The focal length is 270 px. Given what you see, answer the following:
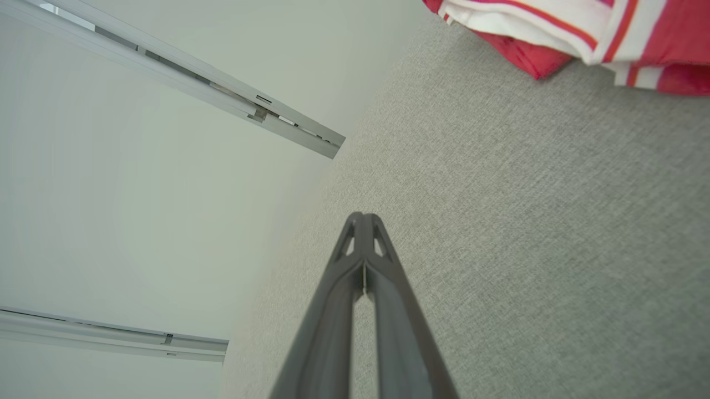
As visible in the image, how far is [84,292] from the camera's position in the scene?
1.832 feet

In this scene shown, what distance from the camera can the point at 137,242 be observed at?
52.6 cm

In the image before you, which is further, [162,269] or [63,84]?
[162,269]

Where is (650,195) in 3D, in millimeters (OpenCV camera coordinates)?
(120, -1, 104)

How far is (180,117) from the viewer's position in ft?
1.413

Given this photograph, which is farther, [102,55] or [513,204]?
[102,55]

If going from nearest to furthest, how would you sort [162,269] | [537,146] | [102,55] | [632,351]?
[632,351] < [537,146] < [102,55] < [162,269]

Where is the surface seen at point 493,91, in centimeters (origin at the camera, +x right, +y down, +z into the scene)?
(10.3, -7.8, 19.9)

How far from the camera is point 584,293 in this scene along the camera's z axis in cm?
11.4

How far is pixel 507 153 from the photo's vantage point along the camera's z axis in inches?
6.72

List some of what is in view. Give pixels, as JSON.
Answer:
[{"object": "garment", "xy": [583, 32]}]

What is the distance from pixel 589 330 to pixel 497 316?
0.041 metres

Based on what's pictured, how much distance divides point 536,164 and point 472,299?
8.5 cm

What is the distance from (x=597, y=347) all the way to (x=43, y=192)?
2.338 ft

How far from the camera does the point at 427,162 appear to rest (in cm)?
23.3

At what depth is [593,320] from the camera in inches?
4.27

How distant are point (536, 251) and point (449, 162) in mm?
96

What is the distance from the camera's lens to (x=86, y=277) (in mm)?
541
